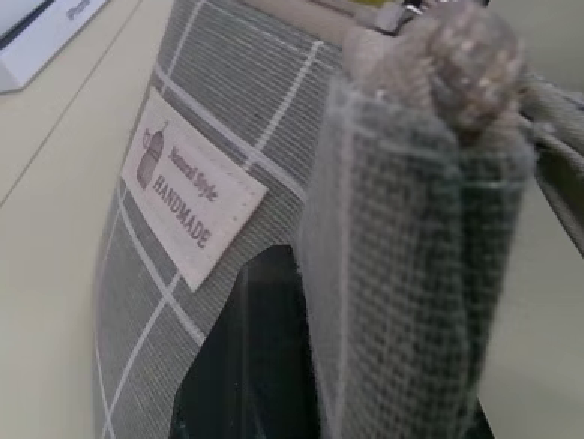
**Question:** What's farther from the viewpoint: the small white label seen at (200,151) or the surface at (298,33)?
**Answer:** the small white label seen at (200,151)

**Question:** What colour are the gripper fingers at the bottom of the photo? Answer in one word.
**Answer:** Black

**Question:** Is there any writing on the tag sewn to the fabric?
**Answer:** Yes, the tag has writing on it.

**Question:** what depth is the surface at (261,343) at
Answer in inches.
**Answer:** around 2.5 inches

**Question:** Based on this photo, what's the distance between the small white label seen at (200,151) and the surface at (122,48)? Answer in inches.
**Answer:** around 12.3 inches

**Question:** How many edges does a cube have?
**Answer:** A cube has twelve edges.

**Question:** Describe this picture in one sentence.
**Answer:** A close-up shows a grey checked fabric bag with a drawstring and a sewn-on tag, lying on a pale surface with dark gripper fingers at the bottom of the view.

